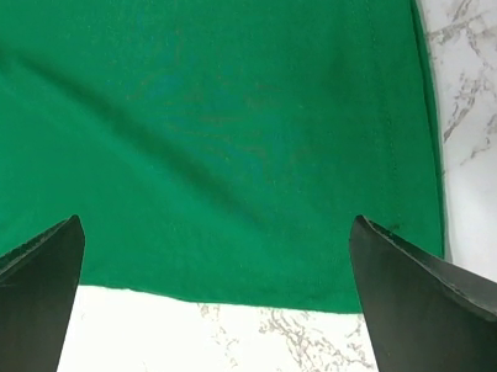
[INFO] the green cloth at (172,56) separation from fingertips: 12 cm
